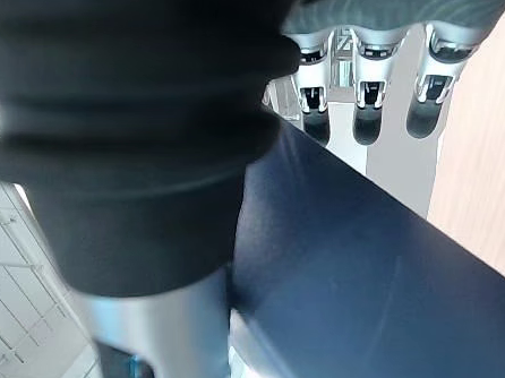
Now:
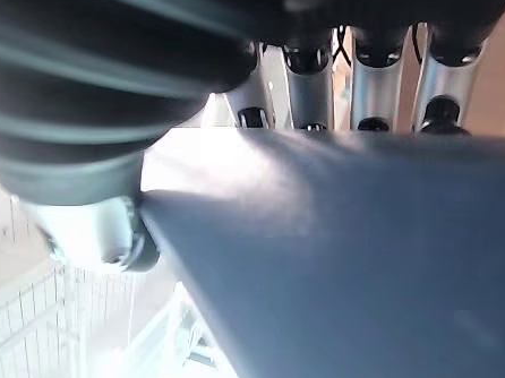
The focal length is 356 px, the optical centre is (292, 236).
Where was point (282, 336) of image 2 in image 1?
out of view
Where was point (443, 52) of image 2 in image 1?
on the gripper
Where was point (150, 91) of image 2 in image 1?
moved
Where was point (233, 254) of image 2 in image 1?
out of view
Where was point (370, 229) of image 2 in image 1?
out of view
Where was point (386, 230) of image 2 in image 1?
out of view
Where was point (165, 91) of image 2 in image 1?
moved
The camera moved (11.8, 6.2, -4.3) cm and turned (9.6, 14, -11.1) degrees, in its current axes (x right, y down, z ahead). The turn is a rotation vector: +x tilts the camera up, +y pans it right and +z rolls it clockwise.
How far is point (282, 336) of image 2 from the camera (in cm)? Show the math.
Same point in image 1: out of view, so can't triangulate
Estimated depth ~ 6.2 cm
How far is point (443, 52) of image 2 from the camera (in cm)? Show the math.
Same point in image 1: it moves with the camera, so can't triangulate
Estimated depth ~ 10.1 cm
